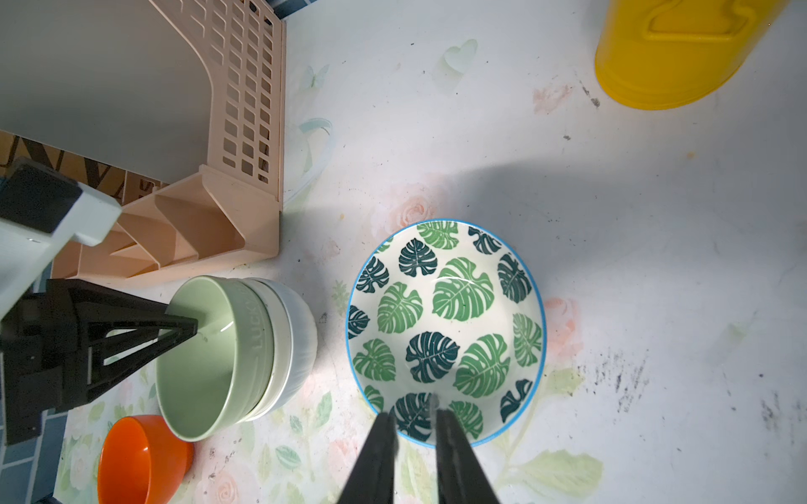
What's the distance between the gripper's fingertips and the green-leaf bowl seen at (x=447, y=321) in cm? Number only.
12.5

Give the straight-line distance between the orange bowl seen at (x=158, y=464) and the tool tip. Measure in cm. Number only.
37.3

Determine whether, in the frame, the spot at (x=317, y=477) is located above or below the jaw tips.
below

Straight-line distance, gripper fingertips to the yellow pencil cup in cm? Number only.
24.2

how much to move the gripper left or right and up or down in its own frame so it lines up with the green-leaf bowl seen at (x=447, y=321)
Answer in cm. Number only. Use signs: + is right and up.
2.9, -4.7

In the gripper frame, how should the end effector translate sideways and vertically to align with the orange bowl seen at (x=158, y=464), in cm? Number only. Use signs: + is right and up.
-27.0, -23.1

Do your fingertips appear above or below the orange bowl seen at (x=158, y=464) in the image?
above

